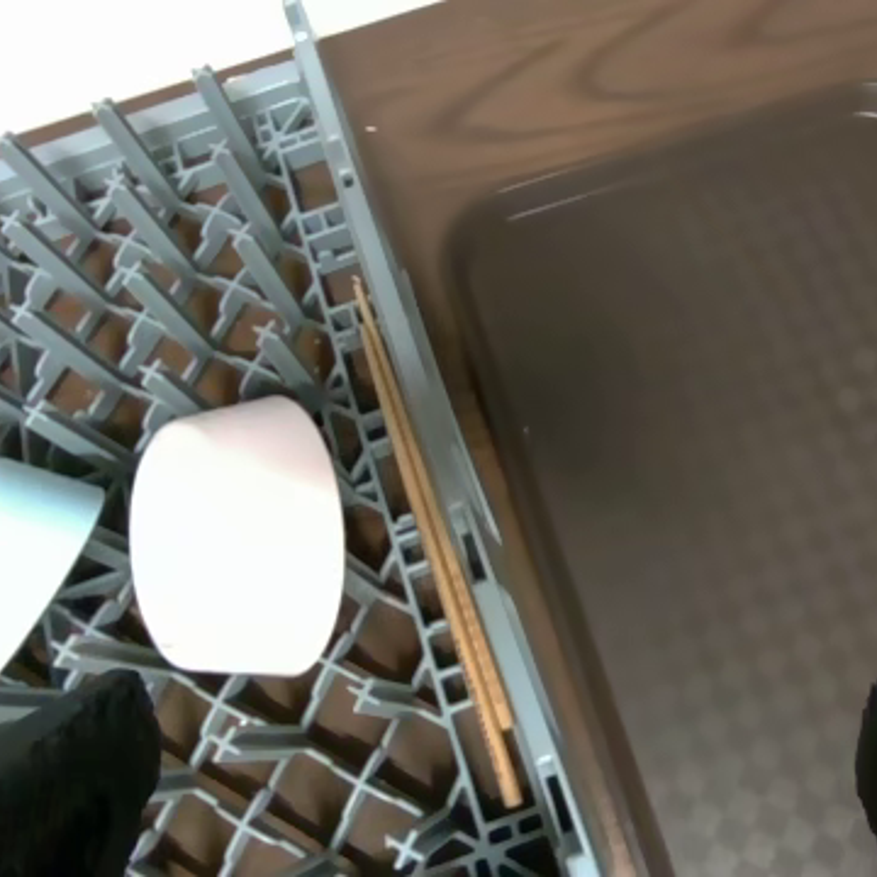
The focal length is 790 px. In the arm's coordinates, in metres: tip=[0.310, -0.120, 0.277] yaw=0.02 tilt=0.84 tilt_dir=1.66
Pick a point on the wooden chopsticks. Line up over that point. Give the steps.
Wooden chopsticks: at (429, 549)
Where the gripper would land: (530, 746)
Offset right in the image: about -0.048 m
Offset up in the image: about 0.085 m
Image right, in the arm's axes = (cos(yaw), sin(yaw)) = (cos(0.02), sin(0.02)) = (1.000, 0.020)
Image up, in the arm's axes = (-sin(yaw), cos(yaw)) = (-0.020, 1.000)
Move = offset right * image right + offset up * image up = -0.048 * (1.000, 0.020) + 0.085 * (-0.020, 1.000) = (-0.050, 0.084) m
Goal = tip + move = (0.310, -0.120) + (-0.050, 0.084) = (0.260, -0.036) m
Distance to move = sqrt((-0.050)^2 + 0.084^2) = 0.098 m
Lined up already (within 0.02 m)? 0.098 >= 0.02, so no
